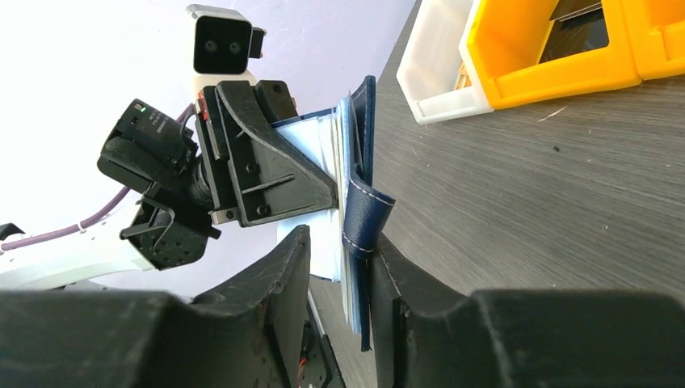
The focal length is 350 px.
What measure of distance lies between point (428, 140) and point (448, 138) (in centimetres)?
4.2

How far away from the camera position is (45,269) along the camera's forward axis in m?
0.351

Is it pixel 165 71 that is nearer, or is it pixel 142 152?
pixel 142 152

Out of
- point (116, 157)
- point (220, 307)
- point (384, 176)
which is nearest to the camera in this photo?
point (220, 307)

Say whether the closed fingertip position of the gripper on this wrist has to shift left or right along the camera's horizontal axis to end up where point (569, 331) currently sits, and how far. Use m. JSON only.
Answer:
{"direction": "right", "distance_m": 0.024}

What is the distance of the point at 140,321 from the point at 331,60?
73.4 cm

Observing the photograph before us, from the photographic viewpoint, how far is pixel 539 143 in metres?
0.302

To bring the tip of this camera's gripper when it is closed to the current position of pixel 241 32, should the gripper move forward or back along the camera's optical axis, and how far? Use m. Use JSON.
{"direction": "forward", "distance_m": 0.104}

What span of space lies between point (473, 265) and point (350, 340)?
21.7 cm

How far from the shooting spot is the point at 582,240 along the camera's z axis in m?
0.242

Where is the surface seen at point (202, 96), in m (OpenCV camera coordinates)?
(-0.097, -0.067, 0.237)

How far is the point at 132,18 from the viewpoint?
1.944 feet

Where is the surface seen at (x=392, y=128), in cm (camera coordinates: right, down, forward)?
(7.6, -10.7, 55.8)

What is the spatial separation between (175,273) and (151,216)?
1.650ft

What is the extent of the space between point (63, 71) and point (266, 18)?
0.361 m

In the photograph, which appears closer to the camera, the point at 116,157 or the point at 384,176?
the point at 116,157

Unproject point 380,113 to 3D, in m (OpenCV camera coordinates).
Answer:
(0.064, -0.144, 0.617)

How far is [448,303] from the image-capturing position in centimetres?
7.1

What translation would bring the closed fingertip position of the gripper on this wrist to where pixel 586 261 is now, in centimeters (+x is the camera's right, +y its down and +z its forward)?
(16.8, 2.8, 8.6)

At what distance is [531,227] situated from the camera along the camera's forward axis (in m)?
0.281

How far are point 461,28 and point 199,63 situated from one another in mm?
328

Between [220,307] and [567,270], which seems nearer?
[220,307]

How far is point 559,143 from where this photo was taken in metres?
0.285

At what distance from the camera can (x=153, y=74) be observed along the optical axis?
63.1 cm

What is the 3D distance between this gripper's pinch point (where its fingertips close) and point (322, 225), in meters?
0.047

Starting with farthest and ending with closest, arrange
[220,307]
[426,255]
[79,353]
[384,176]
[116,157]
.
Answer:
[384,176] → [426,255] → [116,157] → [220,307] → [79,353]

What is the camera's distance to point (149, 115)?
11.27 inches
